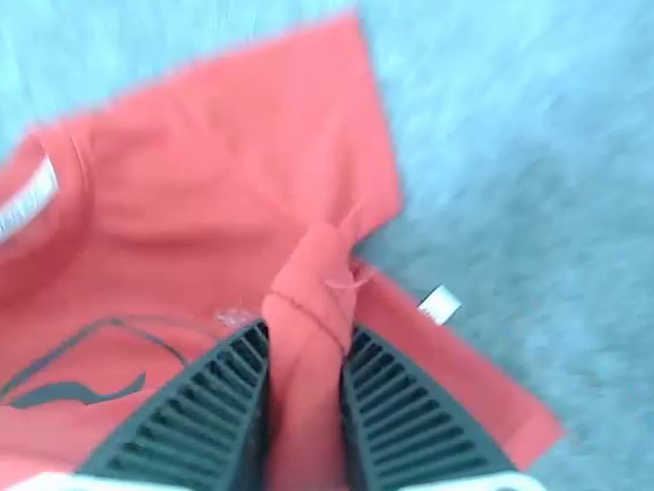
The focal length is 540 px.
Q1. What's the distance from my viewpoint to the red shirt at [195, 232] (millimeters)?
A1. 267mm

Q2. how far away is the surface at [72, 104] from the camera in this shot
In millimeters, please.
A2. 288mm

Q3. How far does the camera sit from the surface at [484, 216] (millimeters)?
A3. 274mm

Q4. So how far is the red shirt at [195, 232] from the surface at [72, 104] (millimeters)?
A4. 98mm

